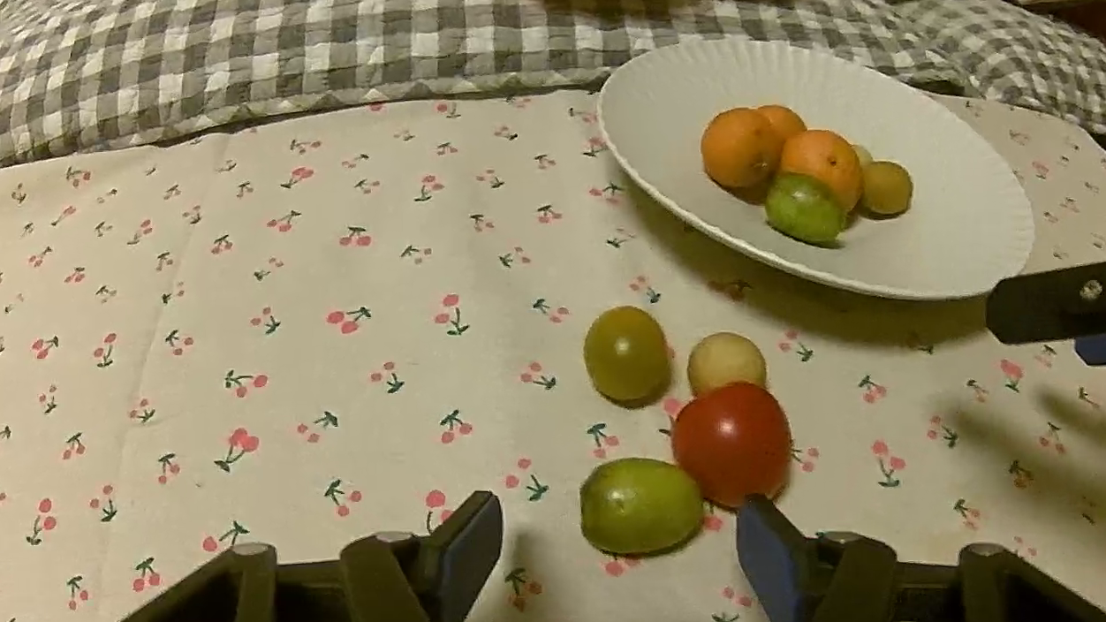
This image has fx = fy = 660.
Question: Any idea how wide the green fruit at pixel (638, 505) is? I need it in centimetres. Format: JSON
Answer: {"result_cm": 3.4}

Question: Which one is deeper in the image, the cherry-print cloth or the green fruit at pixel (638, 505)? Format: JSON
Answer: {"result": "cherry-print cloth"}

